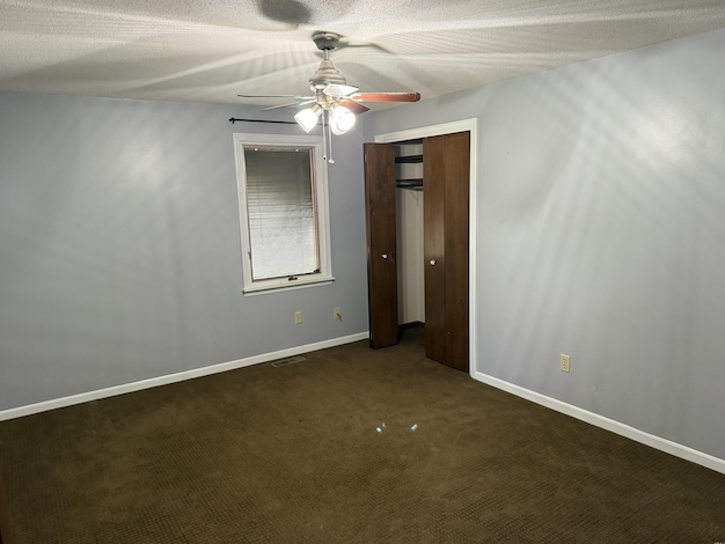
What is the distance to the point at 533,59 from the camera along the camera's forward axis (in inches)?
119

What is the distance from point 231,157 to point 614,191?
3.03 meters

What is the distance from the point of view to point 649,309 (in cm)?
297

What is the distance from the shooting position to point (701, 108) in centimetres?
264

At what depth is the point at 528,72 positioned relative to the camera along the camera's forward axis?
11.2ft

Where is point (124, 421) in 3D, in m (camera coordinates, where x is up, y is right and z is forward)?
(-1.08, -1.71, 3.59)

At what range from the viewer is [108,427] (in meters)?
3.51

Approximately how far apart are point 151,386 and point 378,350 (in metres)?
2.08

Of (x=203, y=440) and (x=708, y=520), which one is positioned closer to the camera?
(x=708, y=520)

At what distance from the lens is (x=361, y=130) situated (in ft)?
16.6

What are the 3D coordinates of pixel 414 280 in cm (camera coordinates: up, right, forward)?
(-10, 59, 575)

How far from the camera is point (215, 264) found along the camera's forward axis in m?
4.41

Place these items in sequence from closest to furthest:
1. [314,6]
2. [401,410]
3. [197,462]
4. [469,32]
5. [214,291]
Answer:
[314,6] < [469,32] < [197,462] < [401,410] < [214,291]

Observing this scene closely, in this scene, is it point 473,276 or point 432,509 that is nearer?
point 432,509

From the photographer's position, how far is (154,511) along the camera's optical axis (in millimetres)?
2568

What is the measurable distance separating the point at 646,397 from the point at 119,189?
400cm

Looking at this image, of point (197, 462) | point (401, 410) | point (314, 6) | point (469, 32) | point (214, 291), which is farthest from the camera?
point (214, 291)

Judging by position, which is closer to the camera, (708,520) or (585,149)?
(708,520)

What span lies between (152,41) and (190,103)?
1.81 metres

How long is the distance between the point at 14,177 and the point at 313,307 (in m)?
2.64

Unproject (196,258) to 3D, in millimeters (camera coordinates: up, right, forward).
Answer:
(115, -1434, 4316)

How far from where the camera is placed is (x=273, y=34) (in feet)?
7.79

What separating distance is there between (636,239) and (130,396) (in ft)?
12.7
